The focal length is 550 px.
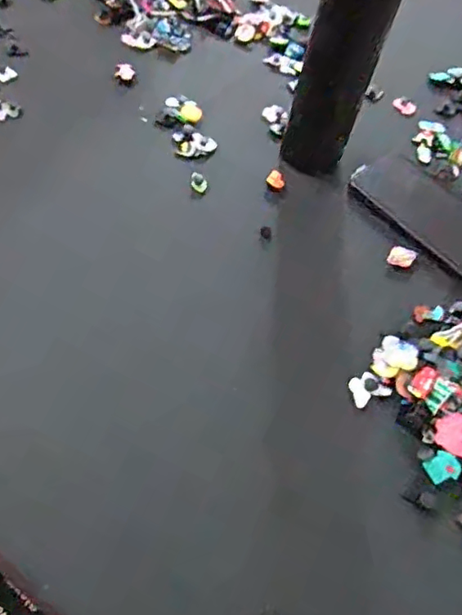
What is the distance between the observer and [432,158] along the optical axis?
0.62 metres

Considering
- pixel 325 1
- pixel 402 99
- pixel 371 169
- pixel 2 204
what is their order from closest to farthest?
1. pixel 325 1
2. pixel 2 204
3. pixel 371 169
4. pixel 402 99

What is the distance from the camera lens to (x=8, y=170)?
54.3cm

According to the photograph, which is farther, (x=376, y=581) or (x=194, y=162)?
(x=194, y=162)

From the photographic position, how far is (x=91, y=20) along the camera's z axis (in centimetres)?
69.9

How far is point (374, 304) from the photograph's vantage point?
49.6cm

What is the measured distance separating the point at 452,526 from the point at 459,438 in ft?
0.20

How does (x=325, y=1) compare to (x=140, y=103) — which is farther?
(x=140, y=103)

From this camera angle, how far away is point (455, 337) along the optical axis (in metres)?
0.47

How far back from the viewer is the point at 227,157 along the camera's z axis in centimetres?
58.4

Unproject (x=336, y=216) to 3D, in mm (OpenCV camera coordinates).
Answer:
(100, -86, 546)

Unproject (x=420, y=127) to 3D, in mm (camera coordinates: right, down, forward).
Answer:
(211, -201, 653)

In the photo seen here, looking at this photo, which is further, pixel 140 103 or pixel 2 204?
pixel 140 103

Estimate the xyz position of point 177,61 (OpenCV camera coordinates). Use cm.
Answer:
(-6.6, -29.4, 67.9)

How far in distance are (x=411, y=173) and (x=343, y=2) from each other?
188 millimetres

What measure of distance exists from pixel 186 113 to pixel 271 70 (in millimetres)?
139

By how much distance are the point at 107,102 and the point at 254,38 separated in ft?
0.72

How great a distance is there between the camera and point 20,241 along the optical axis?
52.6 centimetres

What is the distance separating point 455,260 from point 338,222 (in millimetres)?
113

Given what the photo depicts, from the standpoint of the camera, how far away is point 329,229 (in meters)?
0.54

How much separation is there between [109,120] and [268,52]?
0.762ft

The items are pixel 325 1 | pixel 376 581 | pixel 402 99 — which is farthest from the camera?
pixel 402 99

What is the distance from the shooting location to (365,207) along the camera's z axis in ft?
1.83
